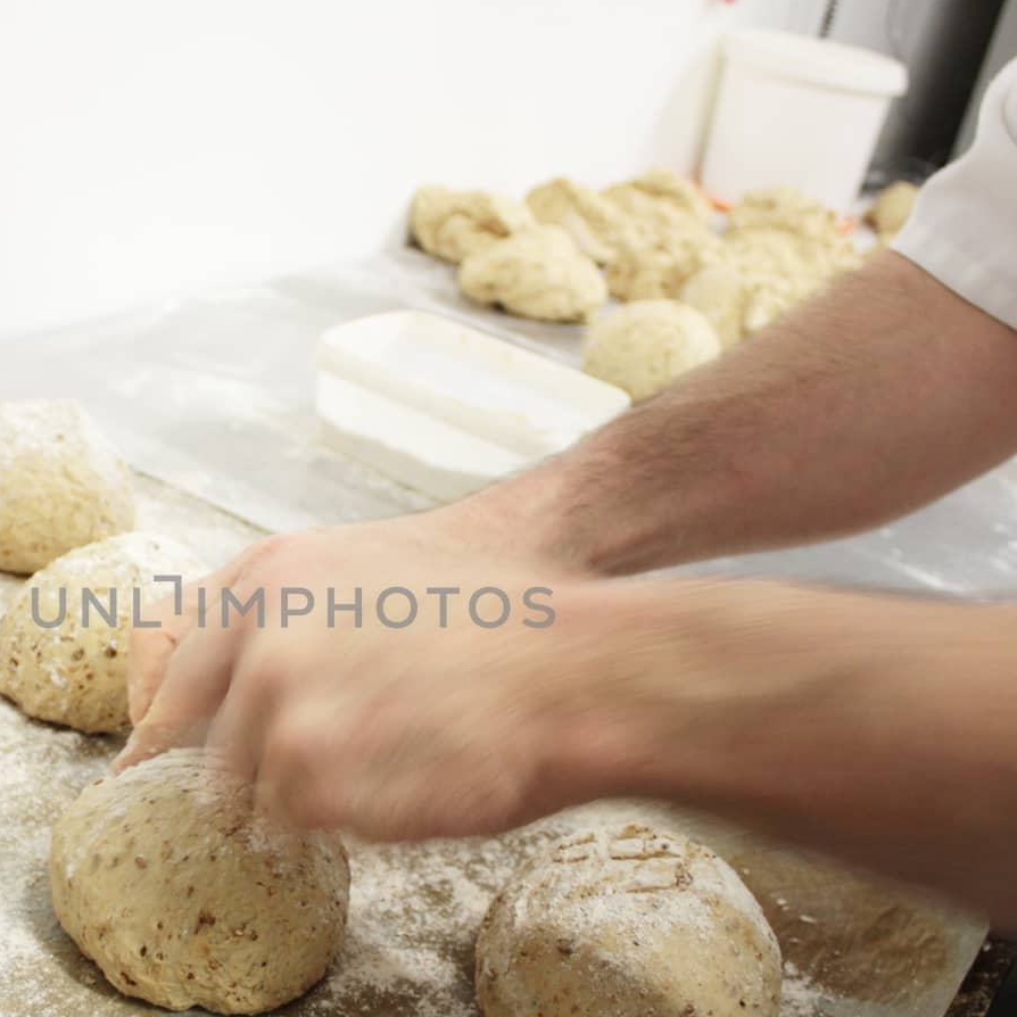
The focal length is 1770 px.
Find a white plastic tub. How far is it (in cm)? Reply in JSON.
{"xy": [449, 400], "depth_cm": 101.6}
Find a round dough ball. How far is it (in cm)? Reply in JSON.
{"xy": [631, 965], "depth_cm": 66.3}
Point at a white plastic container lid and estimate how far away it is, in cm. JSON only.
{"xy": [819, 61], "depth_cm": 159.3}
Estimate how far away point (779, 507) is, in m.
0.76
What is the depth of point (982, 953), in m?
0.74
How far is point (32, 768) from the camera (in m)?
0.76
